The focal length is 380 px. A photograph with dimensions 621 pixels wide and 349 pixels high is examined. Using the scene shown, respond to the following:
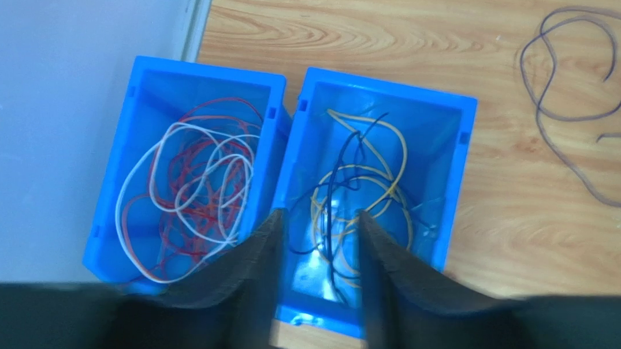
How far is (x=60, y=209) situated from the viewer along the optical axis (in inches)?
15.59

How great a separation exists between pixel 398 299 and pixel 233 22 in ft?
1.578

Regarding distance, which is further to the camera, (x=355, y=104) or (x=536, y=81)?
(x=536, y=81)

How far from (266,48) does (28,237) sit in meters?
0.325

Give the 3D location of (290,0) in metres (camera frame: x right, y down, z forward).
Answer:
(-0.025, -0.222, 0.475)

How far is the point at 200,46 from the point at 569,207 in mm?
487

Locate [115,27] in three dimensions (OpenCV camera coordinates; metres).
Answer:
(-0.218, -0.165, 0.421)

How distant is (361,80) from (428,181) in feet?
0.467

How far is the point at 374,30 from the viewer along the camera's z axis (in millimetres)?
452

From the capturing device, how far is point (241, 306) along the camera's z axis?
75 millimetres

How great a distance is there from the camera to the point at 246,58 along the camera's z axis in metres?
0.473

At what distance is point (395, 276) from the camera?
0.082 m

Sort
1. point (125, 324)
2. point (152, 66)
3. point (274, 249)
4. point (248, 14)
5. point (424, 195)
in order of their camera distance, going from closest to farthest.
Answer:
point (125, 324)
point (274, 249)
point (152, 66)
point (424, 195)
point (248, 14)

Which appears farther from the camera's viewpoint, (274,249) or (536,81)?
(536,81)

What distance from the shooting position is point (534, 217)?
0.397m

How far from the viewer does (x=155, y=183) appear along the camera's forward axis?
41.3cm

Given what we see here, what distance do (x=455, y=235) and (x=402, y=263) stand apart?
350 mm

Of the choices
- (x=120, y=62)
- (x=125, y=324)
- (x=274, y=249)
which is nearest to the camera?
(x=125, y=324)

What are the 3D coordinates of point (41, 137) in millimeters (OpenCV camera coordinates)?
(-253, -35, 358)

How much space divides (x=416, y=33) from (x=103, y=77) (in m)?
0.362

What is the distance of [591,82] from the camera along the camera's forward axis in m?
0.406

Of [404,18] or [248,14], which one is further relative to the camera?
[248,14]

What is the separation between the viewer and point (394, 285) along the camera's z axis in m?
0.077
